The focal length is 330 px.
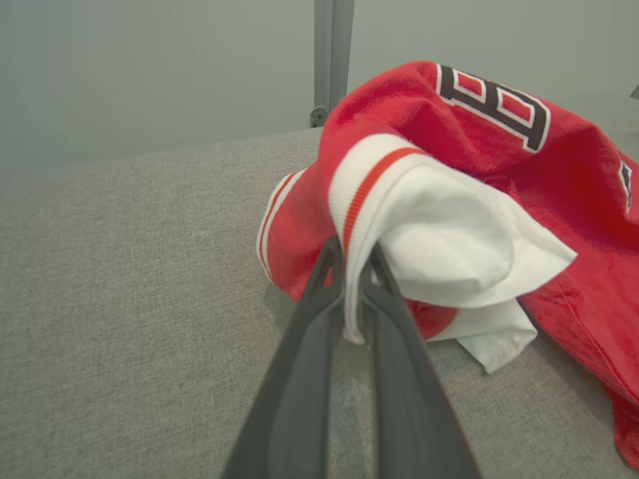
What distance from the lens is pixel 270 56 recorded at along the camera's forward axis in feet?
1.57

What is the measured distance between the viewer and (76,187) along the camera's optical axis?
251 millimetres

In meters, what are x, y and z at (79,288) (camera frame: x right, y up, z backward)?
(-0.138, -0.028, -0.193)

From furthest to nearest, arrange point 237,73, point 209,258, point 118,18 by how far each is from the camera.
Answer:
point 237,73, point 118,18, point 209,258

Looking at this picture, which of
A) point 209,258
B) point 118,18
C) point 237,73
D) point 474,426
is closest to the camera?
point 474,426

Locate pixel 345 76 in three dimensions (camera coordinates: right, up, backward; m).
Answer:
(0.045, 0.277, -0.537)

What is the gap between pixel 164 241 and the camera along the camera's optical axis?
0.22 metres

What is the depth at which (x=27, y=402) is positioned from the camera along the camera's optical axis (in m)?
0.15

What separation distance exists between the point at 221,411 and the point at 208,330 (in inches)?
1.63

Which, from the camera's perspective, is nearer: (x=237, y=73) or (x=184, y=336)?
(x=184, y=336)

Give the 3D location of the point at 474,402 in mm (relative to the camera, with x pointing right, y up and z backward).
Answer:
(77, -81, -157)

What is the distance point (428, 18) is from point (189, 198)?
0.53 m

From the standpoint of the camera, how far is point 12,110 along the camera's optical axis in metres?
0.41

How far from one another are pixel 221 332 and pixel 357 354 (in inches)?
2.88

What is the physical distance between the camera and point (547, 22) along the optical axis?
23.60 inches

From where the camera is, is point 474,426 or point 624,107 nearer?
point 474,426

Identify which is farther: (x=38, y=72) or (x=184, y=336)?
(x=38, y=72)

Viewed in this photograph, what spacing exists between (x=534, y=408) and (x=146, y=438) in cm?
18.4

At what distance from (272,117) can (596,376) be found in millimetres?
525

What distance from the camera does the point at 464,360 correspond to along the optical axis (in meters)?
0.17

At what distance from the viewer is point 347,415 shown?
154 mm

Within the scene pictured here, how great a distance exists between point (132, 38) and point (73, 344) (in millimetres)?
405

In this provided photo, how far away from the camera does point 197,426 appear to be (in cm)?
14.9
